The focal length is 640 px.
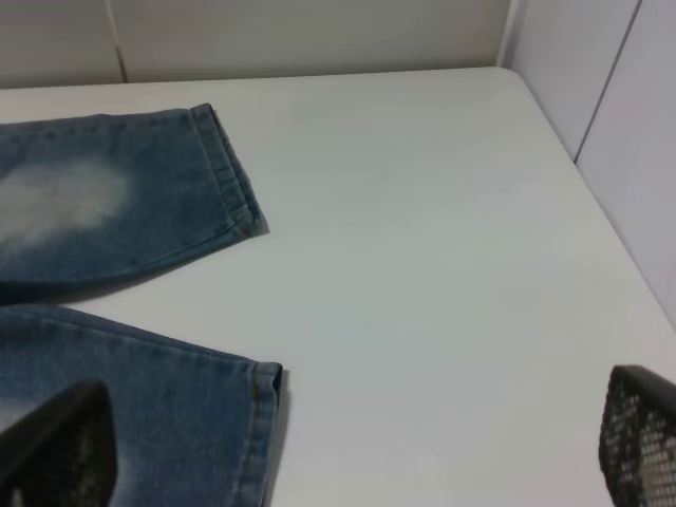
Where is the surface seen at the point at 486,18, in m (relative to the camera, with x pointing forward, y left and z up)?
(0.690, -0.155, 0.253)

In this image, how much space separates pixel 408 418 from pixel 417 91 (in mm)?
371

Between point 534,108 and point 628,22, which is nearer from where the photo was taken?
point 628,22

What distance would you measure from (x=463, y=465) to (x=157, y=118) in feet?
1.331

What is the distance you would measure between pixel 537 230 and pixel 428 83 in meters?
0.222

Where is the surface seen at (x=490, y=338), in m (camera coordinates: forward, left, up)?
(0.452, -0.105, -0.058)

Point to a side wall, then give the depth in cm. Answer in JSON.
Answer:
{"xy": [612, 115], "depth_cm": 53.2}

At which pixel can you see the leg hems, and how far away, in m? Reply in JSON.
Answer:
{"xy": [237, 189], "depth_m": 0.540}

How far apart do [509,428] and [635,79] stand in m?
0.283

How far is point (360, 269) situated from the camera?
491mm

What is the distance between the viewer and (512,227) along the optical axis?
1.739ft

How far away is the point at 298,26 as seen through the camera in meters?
0.663

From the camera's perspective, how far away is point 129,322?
44.7cm

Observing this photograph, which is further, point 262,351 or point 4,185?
point 4,185

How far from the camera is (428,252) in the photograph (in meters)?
0.506

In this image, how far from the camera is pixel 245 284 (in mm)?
475

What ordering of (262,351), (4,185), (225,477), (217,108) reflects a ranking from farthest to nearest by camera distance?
(217,108) > (4,185) > (262,351) > (225,477)

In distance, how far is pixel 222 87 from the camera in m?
0.643

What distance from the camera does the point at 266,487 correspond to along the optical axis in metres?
0.374
